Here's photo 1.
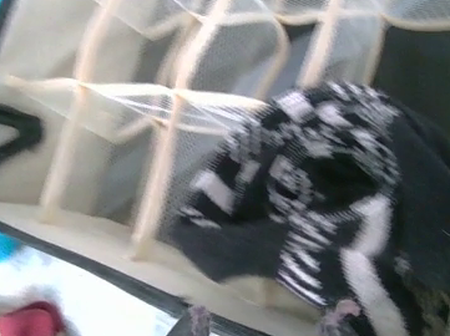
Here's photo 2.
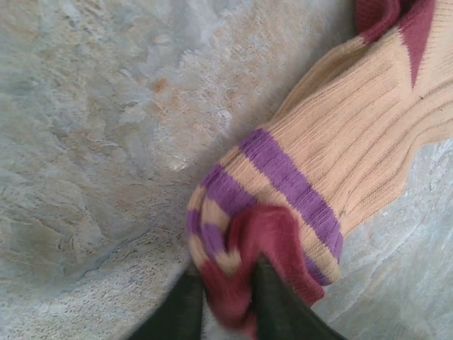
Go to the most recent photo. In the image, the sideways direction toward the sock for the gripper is right.
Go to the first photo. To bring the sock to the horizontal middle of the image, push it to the left.
